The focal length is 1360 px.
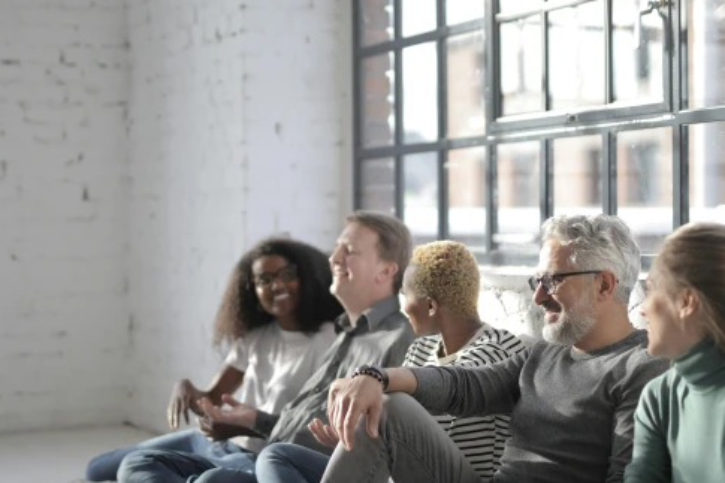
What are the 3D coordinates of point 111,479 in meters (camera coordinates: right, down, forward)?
(-0.92, 0.87, 4.98)

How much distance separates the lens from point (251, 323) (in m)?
4.76

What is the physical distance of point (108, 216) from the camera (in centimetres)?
701

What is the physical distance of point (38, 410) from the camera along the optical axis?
687cm

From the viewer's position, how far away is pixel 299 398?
4.26 meters

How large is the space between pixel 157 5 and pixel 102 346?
69.2 inches

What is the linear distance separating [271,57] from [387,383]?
284 cm

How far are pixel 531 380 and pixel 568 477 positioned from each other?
0.27 metres

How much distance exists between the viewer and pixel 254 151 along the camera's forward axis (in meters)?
5.76

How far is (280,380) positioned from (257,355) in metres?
0.21

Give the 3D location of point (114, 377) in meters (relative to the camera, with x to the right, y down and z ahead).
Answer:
(-1.28, 0.70, 7.03)

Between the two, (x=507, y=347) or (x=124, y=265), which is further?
(x=124, y=265)

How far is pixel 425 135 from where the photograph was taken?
5273mm

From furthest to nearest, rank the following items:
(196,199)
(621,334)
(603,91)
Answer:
(196,199) → (603,91) → (621,334)

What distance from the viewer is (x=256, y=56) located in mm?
5762

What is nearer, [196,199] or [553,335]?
[553,335]

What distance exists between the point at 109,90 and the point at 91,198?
56 centimetres

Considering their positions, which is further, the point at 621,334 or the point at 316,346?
the point at 316,346

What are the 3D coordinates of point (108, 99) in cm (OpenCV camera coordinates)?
(-130, -72, 698)

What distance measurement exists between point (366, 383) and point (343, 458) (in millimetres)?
191

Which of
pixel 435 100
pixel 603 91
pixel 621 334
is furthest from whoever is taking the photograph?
pixel 435 100

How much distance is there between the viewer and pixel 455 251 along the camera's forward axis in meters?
3.68

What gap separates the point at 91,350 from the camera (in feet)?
22.9
